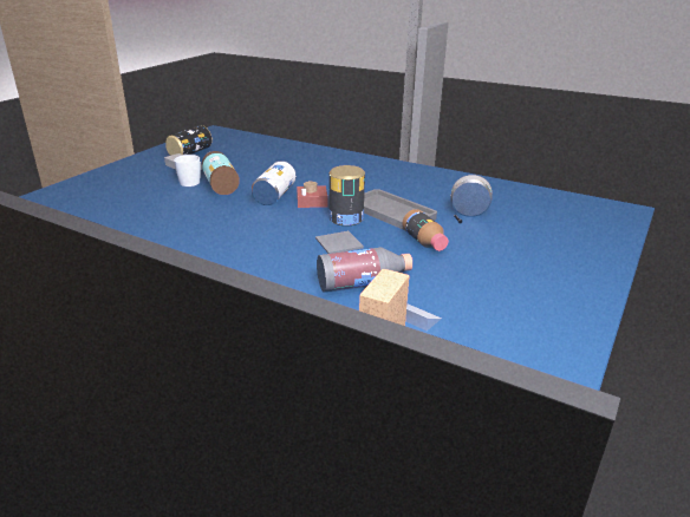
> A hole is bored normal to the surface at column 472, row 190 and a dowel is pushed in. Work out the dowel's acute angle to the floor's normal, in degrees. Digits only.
90
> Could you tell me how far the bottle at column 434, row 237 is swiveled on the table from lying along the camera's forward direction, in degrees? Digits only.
24
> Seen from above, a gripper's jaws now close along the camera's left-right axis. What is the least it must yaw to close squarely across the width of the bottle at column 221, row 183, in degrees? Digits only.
22
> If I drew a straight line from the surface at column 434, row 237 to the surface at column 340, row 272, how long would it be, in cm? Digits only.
23.2
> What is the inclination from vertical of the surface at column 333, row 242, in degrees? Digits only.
90
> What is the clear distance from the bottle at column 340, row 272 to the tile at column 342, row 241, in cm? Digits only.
9.0
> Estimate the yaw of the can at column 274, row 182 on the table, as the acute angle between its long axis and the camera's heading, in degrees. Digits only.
15
